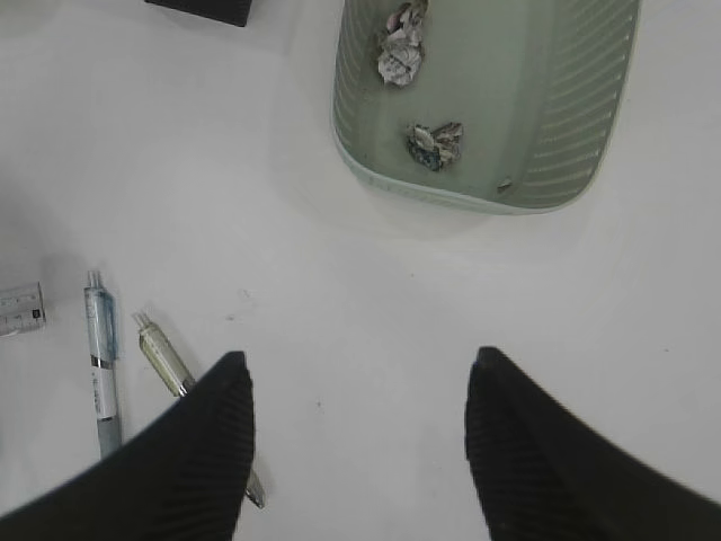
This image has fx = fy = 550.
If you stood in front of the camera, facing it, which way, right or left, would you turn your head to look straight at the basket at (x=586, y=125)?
left
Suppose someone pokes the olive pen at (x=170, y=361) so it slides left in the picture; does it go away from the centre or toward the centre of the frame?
away from the centre
